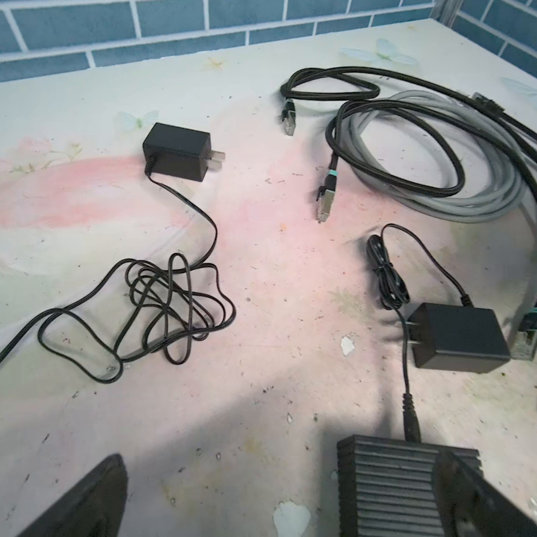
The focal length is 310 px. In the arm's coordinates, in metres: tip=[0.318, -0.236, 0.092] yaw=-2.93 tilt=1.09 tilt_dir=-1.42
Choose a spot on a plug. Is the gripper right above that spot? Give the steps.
Plug: pixel (179, 154)
Going straight down, the gripper lands at: (254, 490)
Gap right in the picture: about -0.074 m
Gap up in the picture: about 0.222 m
Picture right, in the arm's axes = (cos(yaw), sin(yaw)) = (cos(-2.93), sin(-2.93)) = (-0.978, -0.210)
Picture up, in the arm's axes = (-sin(yaw), cos(yaw)) = (0.210, -0.978)
Move = gap right * picture right + gap up * picture up = -0.074 * (-0.978, -0.210) + 0.222 * (0.210, -0.978) = (0.119, -0.202) m
New position = tip + move = (0.318, -0.236) + (0.119, -0.202) = (0.437, -0.438) m
Distance to move = sqrt(0.119^2 + (-0.202)^2) = 0.234 m
Lined up (within 0.02 m)? 0.234 >= 0.02, so no
